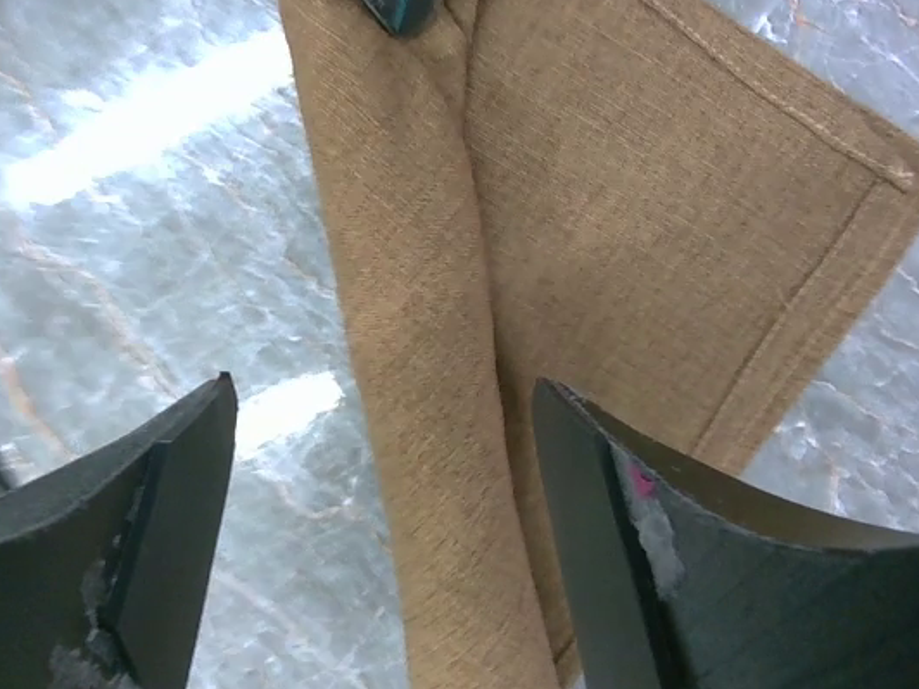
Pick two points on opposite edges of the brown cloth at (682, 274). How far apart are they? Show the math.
Real size ≈ 18.1 cm
Edges: (349, 339), (917, 230)
Size in pixels = √((917 − 349)² + (339 − 230)²) = 578 px
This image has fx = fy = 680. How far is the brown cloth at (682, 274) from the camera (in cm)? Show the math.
Distance = focal length × real size ÷ size in pixels = 680 × 18.1 ÷ 578 = 21.3 cm
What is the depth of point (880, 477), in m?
0.23
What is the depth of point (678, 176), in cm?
20.9
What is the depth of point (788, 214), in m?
0.21
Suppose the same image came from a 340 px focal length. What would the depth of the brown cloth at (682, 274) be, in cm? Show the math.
Distance = focal length × real size ÷ size in pixels = 340 × 18.1 ÷ 578 = 10.6 cm
